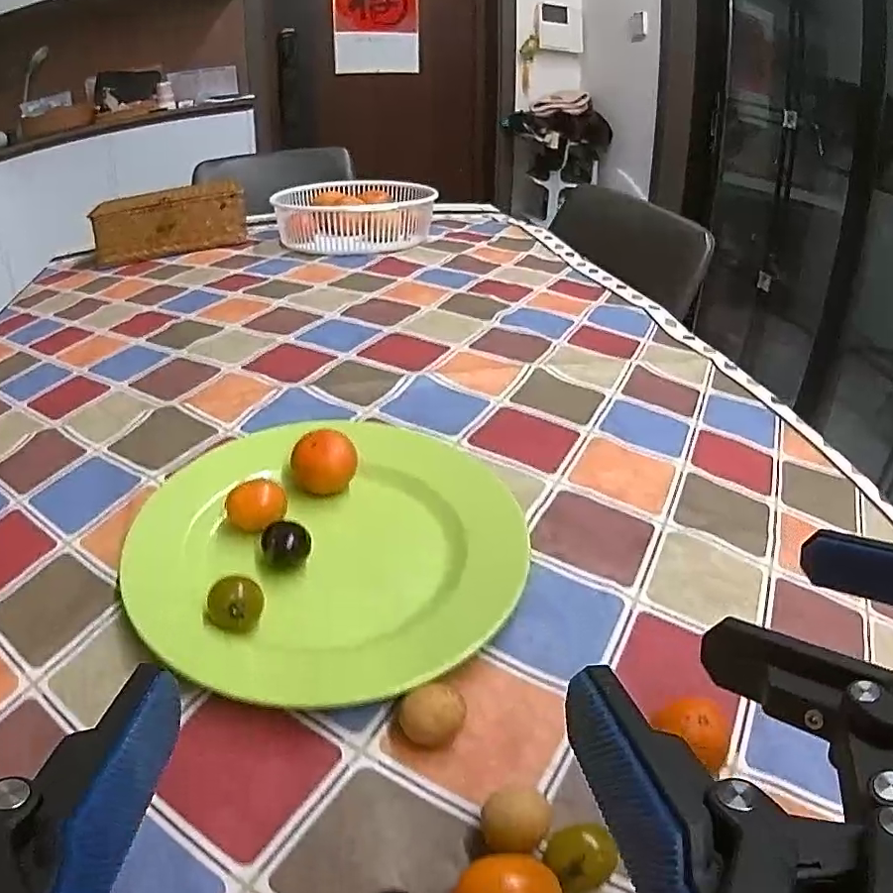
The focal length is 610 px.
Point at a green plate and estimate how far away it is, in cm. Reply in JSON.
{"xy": [415, 570], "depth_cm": 32.4}
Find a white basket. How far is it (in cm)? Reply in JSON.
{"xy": [316, 229], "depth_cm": 83.6}
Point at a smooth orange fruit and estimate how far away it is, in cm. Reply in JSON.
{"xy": [503, 892], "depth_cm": 17.1}
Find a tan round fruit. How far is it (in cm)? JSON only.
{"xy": [514, 820], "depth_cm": 19.6}
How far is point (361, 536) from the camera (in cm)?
34.6
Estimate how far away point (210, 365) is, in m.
0.545
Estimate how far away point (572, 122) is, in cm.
175.3
